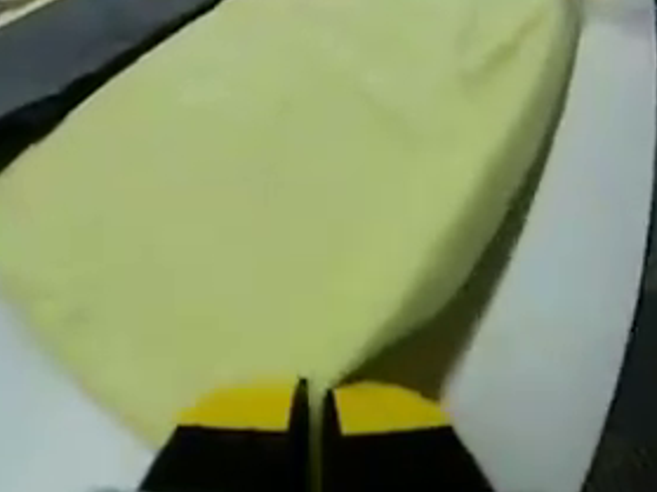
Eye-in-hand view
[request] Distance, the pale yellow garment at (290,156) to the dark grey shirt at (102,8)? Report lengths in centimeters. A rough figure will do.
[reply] 19 centimeters
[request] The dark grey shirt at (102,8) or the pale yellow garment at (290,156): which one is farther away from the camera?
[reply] The dark grey shirt
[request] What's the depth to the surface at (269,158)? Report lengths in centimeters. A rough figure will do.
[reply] 20 centimeters
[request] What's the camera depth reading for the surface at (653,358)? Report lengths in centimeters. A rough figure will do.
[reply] 15 centimeters
